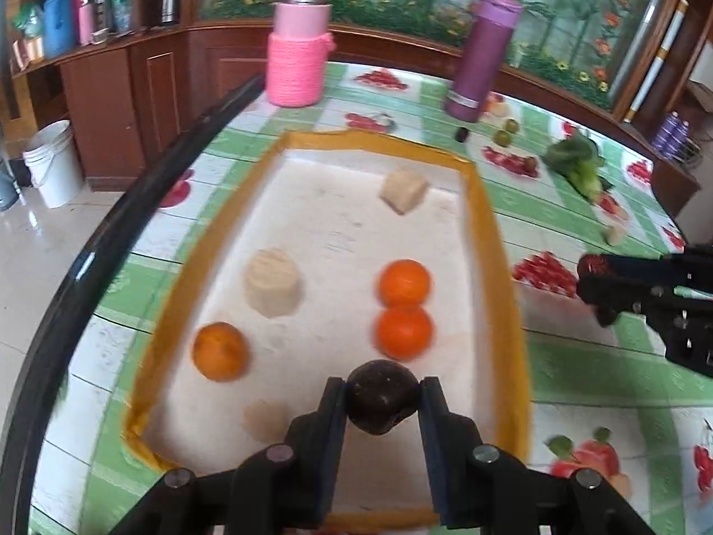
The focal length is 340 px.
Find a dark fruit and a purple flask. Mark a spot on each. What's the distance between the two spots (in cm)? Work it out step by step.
Dark fruit: at (381, 389), depth ≈ 11.1 cm
Purple flask: at (484, 42), depth ≈ 37.3 cm
Difference in the image plane ≈ 41.9 cm
Depth difference = 37.3 - 11.1 = 26.2 cm
Straight-line distance = √(difference in the image plane² + depth difference²) = √(41.9² + 26.2²) = 49.4 cm
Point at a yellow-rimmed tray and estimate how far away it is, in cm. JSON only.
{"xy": [309, 201], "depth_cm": 27.9}
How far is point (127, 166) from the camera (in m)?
1.13
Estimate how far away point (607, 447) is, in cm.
19.6
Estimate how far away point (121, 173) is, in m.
1.15
